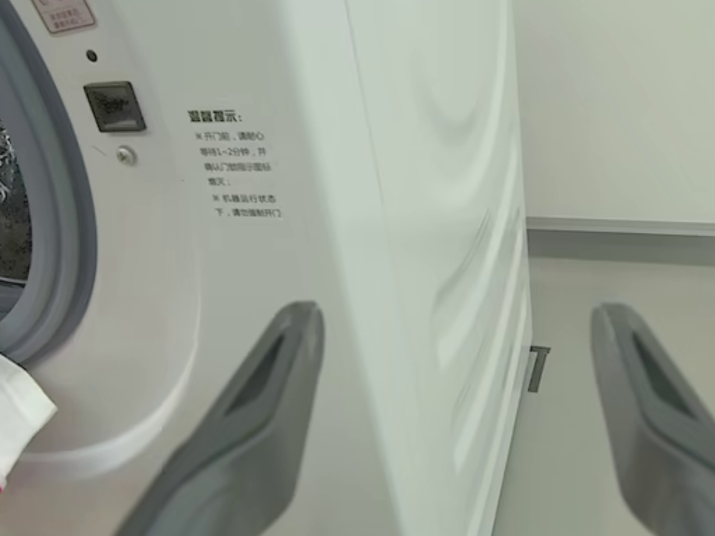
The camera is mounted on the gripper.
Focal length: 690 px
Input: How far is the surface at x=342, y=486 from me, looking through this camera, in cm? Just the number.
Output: 36.8
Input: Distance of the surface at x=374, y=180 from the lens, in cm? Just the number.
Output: 32.0
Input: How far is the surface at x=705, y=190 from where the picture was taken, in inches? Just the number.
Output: 33.4
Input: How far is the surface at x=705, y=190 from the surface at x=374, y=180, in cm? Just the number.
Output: 68.8
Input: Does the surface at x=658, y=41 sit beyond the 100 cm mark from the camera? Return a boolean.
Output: false
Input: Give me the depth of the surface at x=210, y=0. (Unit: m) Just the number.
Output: 0.247
